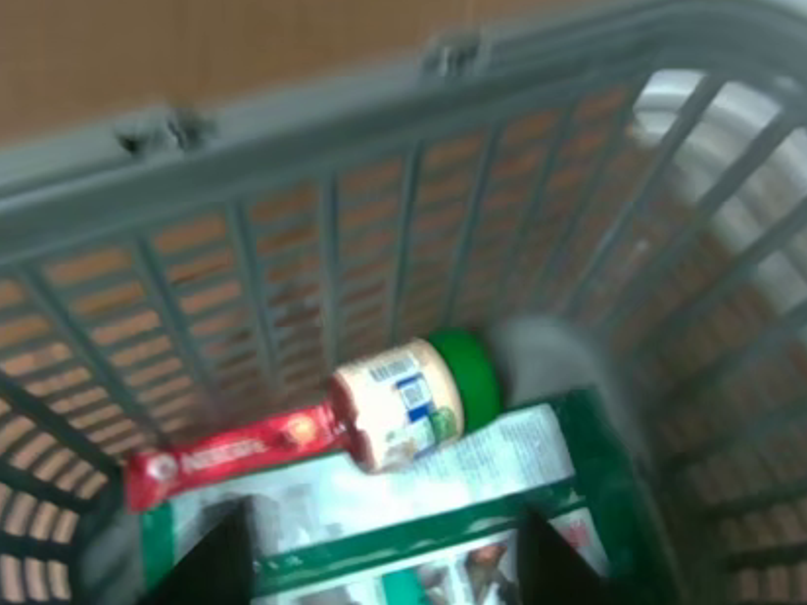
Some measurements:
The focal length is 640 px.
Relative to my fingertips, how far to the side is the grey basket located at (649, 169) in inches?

Right: 5 inches

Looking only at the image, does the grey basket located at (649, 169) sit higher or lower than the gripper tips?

Higher

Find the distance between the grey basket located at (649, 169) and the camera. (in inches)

13 inches

